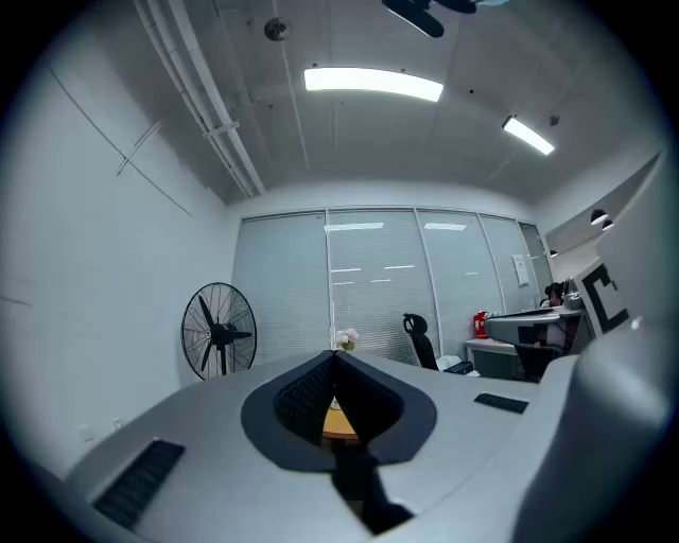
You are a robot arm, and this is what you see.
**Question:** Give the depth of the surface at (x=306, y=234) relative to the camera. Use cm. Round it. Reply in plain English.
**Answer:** Looking through the camera, the surface at (x=306, y=234) is about 181 centimetres away.

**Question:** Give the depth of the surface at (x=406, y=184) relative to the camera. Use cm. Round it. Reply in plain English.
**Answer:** Looking through the camera, the surface at (x=406, y=184) is about 204 centimetres away.

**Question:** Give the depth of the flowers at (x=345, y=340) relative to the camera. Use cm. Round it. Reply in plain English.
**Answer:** Looking through the camera, the flowers at (x=345, y=340) is about 88 centimetres away.

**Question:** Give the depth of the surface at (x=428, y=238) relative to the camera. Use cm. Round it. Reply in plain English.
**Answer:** Looking through the camera, the surface at (x=428, y=238) is about 181 centimetres away.

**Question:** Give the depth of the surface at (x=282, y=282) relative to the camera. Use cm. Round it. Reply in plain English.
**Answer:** Looking through the camera, the surface at (x=282, y=282) is about 165 centimetres away.

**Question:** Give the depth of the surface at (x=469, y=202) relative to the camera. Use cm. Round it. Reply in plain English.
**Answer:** Looking through the camera, the surface at (x=469, y=202) is about 200 centimetres away.

